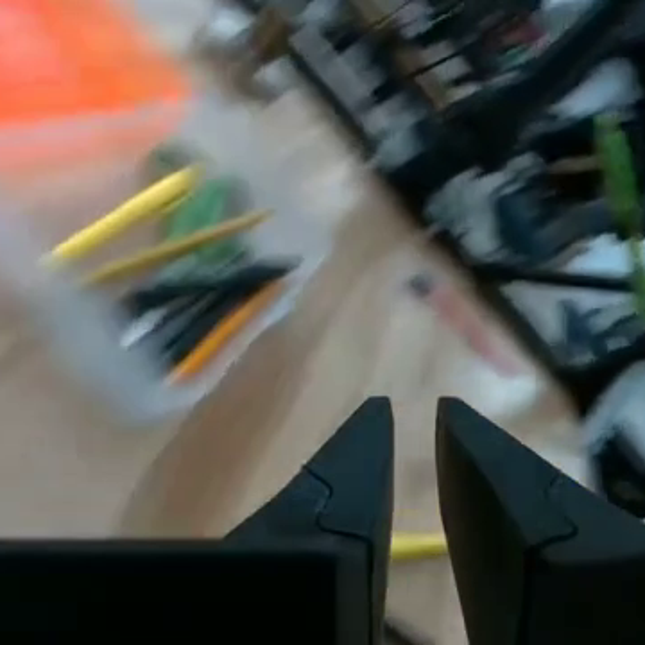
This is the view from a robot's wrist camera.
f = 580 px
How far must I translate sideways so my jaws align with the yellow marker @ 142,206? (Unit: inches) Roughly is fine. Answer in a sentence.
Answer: With respect to the gripper tips, the lateral displacement of the yellow marker @ 142,206 is 5in to the left.
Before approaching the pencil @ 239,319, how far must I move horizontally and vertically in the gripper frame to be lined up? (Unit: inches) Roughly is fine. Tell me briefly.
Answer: Move the gripper 3in to the left and 2in down.
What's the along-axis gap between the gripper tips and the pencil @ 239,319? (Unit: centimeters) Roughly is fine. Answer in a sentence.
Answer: Along the gripper's pointing direction, the pencil @ 239,319 lies ahead of the fingertips by 20cm.
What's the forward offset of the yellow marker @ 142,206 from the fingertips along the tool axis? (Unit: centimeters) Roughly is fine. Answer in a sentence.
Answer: Counting only the direction the gripper points, the yellow marker @ 142,206 is ahead of the jaw tips by 21cm.
